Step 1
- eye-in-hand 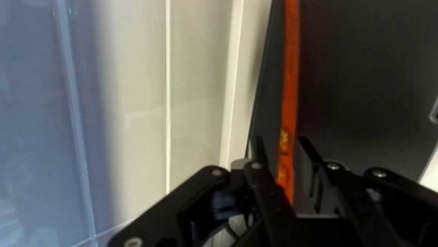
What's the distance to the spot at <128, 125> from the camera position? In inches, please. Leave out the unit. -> 12.8
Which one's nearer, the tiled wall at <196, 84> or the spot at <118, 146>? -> spot at <118, 146>
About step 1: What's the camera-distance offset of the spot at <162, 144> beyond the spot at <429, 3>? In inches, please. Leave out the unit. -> 9.4
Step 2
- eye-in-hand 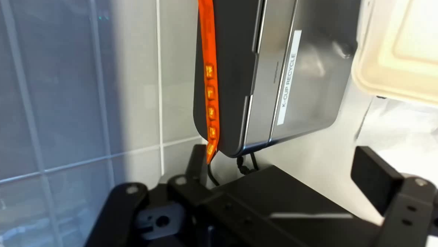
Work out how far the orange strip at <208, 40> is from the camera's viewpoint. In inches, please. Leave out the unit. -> 13.6
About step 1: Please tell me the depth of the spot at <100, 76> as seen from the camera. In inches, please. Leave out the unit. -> 11.1
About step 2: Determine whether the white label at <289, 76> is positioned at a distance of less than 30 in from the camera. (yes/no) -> yes
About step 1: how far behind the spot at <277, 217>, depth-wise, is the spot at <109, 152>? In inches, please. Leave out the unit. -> 9.1
